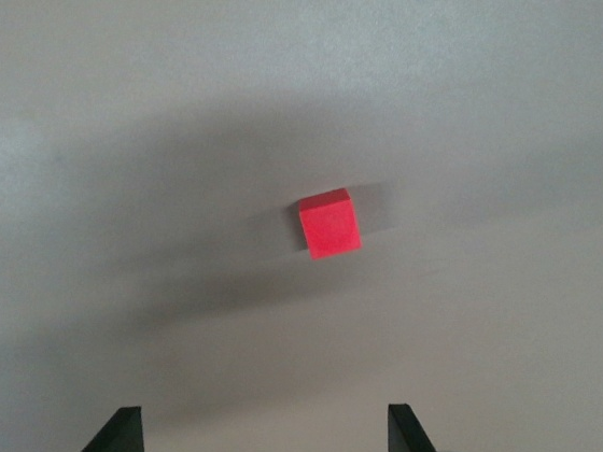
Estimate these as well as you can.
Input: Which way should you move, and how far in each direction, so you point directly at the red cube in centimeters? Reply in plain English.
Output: 3.5 centimeters to the right and 7.6 centimeters up, then it's aligned.
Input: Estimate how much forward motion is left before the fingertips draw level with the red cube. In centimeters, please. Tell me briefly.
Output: Roughly 12.3 centimeters.
